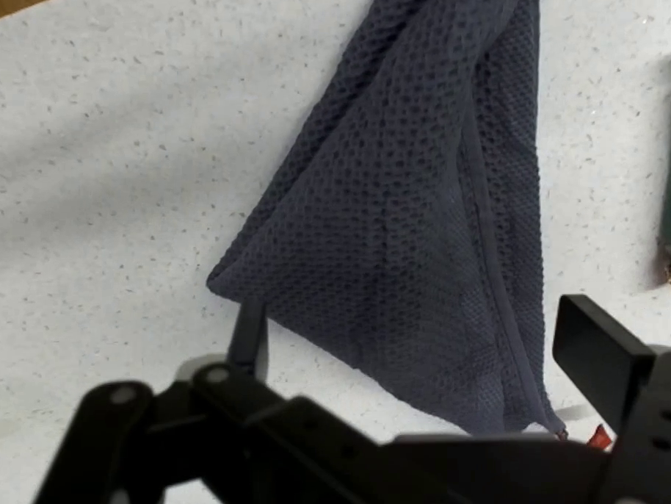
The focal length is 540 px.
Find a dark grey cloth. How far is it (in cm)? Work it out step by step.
Location: (385, 248)
Endpoints: (242, 228), (539, 211)
Apparent span = √((539 − 242)² + (228 − 211)²) = 297 px
Actual span ≈ 15.4 cm
Distance = focal length × actual span ÷ apparent span = 540 × 15.4 ÷ 297 = 28.0 cm
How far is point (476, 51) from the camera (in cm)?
22.3
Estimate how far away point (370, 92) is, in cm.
23.2
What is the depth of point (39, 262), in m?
0.293
